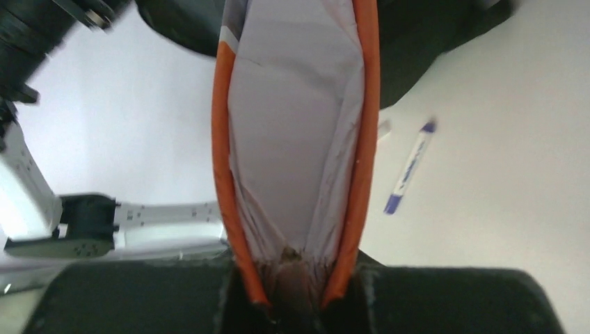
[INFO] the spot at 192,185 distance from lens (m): 0.871
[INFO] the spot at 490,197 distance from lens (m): 0.267
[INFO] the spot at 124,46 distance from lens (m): 0.694
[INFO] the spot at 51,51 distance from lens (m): 0.288
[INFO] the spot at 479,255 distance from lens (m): 0.277
